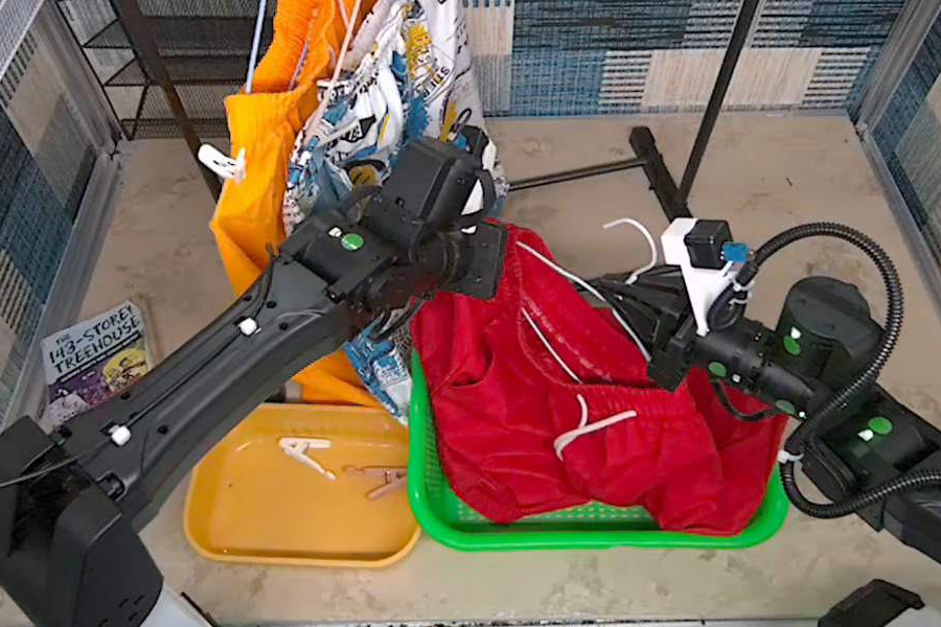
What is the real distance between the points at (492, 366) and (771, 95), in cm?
71.6
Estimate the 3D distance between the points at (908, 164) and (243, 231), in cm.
99.6
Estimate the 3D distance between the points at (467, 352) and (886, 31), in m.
0.814
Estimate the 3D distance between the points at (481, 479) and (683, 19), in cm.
70.5
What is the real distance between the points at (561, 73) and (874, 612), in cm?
79.3
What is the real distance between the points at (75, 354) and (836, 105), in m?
1.162
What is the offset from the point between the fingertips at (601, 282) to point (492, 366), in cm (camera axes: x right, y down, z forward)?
-9.6, 9.3, 7.8
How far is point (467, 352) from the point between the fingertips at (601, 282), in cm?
16.6
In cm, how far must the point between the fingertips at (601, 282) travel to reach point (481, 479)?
26.3
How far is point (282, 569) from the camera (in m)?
0.820
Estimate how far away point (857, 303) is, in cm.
57.5
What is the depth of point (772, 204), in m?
1.126
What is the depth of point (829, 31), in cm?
115.8
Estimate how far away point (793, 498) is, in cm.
58.4
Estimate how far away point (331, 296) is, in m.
0.522
